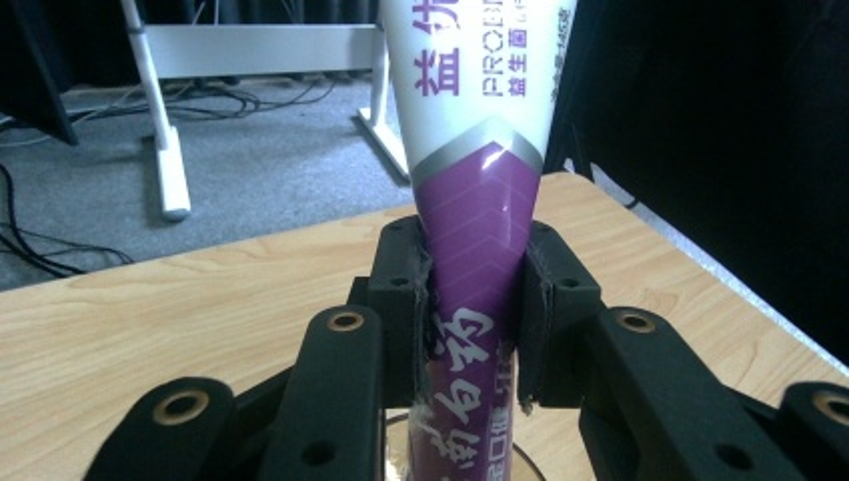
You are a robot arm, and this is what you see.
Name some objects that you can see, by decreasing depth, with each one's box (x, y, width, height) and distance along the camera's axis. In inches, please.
1. white metal desk frame: [122, 0, 286, 220], 51.5 in
2. black cable: [0, 164, 132, 115], 42.2 in

